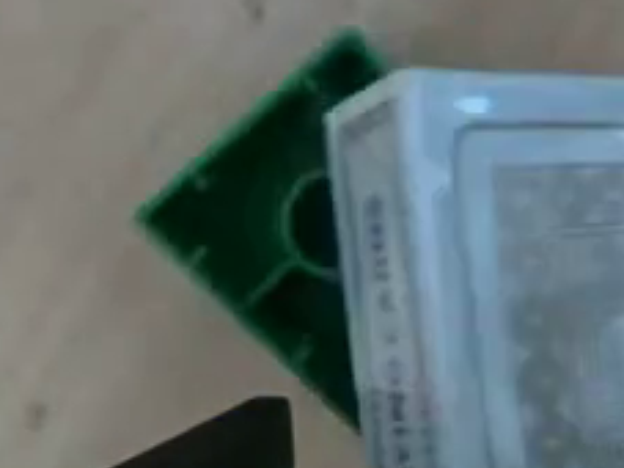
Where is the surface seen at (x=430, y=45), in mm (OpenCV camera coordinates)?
(16, -26, 122)

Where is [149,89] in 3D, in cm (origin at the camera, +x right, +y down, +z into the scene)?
(-2.1, -1.9, 12.9)

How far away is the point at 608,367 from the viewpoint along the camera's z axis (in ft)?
0.28

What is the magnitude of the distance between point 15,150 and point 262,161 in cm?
3.4

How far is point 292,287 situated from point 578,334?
2.08 inches

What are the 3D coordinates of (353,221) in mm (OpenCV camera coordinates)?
(5, -1, 94)

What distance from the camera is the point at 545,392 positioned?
83 millimetres

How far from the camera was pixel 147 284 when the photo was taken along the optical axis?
0.14m

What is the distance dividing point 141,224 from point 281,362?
0.03m

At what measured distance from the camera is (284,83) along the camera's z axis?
0.12m

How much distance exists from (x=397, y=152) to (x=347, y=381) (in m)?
0.05

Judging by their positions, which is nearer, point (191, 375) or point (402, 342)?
point (402, 342)

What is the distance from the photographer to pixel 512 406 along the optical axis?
82 millimetres

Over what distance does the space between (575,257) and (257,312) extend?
0.186 ft

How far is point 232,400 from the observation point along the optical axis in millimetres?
138

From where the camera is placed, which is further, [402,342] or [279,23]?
[279,23]

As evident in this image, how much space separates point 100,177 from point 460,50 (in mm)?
53

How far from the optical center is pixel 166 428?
140mm

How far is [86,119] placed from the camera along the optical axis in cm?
13.1

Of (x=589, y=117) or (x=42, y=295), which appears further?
(x=42, y=295)

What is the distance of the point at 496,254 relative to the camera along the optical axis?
8.4cm
